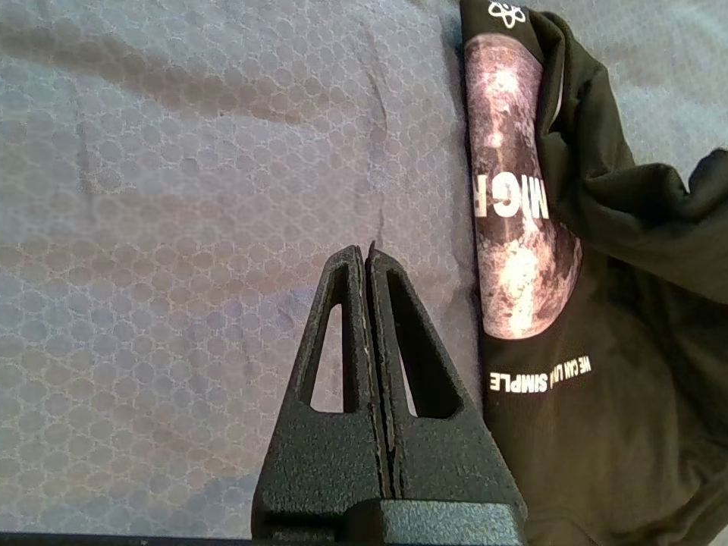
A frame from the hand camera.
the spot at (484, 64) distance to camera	23.0 cm.
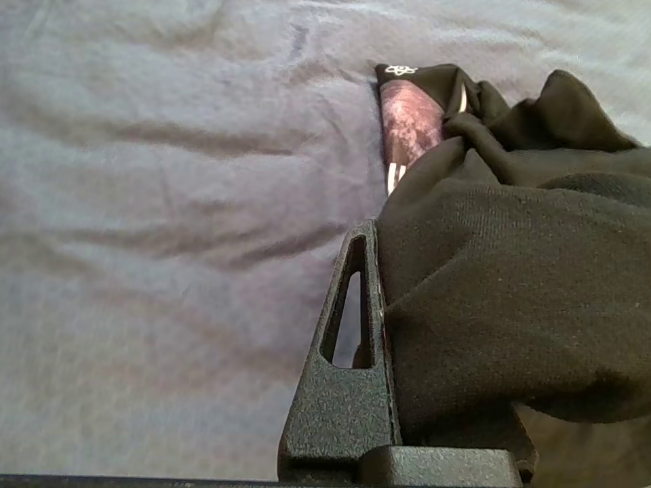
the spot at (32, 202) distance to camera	20.8 cm.
